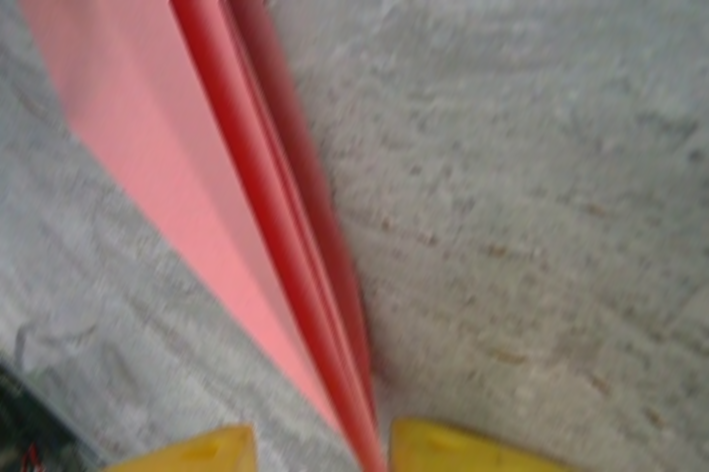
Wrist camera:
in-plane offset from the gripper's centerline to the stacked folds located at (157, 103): Left 0.036 metres; up 0.052 metres
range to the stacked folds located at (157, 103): 0.115 metres
